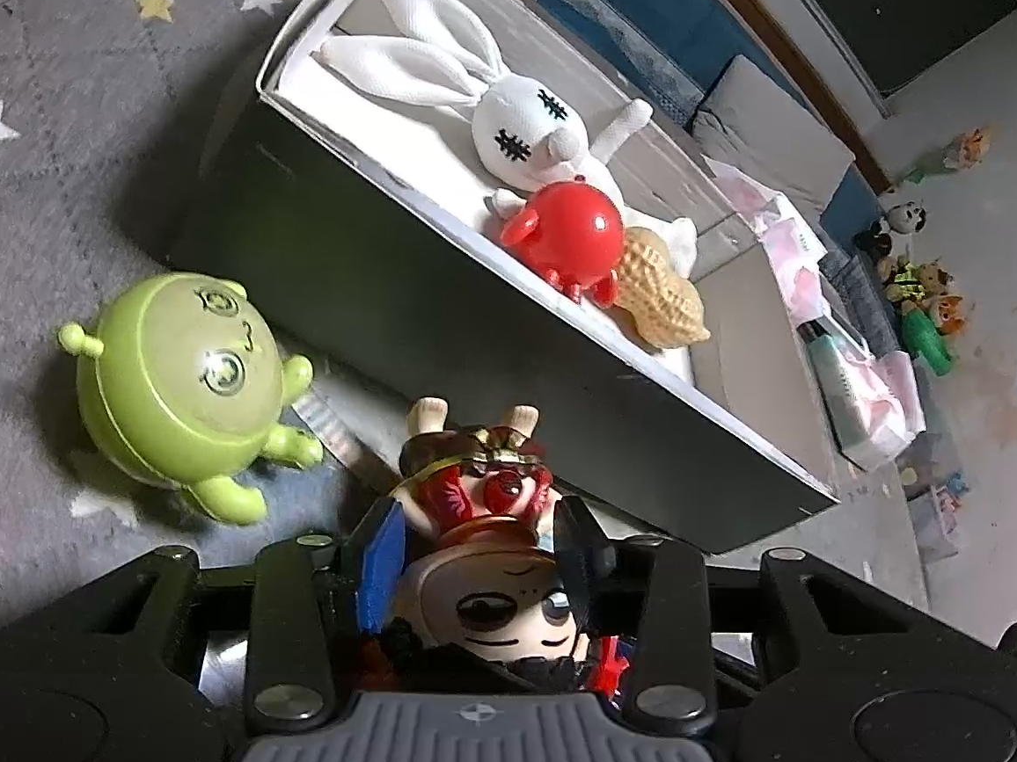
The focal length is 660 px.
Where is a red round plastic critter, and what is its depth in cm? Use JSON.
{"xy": [569, 236], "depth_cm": 26.9}
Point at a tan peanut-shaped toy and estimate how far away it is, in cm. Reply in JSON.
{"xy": [662, 302], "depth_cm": 31.8}
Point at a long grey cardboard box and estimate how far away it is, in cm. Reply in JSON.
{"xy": [389, 285], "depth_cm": 17.4}
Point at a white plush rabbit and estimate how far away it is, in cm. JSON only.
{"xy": [494, 91], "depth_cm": 28.9}
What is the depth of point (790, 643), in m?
0.070
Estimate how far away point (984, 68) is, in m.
2.131
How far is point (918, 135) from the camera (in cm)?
236.9
